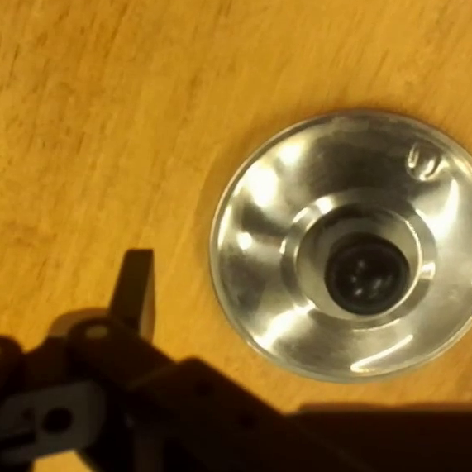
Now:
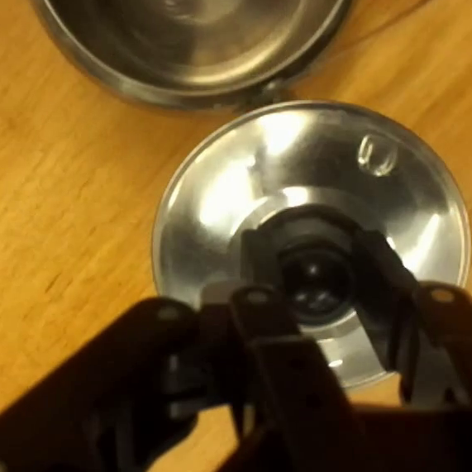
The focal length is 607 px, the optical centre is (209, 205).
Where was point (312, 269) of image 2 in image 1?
moved
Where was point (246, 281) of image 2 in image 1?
on the gripper
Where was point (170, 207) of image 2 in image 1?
moved
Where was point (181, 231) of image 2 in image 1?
moved
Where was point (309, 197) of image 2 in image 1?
moved
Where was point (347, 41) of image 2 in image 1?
out of view
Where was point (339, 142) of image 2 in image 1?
moved
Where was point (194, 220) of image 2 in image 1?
moved
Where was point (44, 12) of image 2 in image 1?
out of view
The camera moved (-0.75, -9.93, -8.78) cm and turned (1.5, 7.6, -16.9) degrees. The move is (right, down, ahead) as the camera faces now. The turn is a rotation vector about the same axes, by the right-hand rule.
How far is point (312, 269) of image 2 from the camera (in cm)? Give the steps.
Same point in image 1: it moved, so can't triangulate
Estimated depth ~ 17.2 cm
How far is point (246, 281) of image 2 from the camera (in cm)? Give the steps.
Same point in image 1: it moves with the camera, so can't triangulate
Estimated depth ~ 14.9 cm
